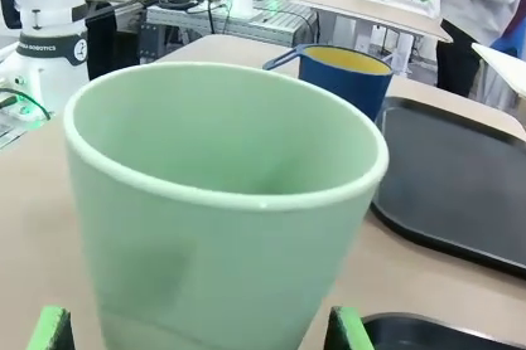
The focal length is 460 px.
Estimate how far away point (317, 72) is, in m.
0.332
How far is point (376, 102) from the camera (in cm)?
33.7
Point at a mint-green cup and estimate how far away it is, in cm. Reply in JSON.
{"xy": [192, 300], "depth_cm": 10.3}
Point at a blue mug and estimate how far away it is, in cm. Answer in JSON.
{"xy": [357, 77], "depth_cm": 31.8}
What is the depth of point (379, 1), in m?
1.740
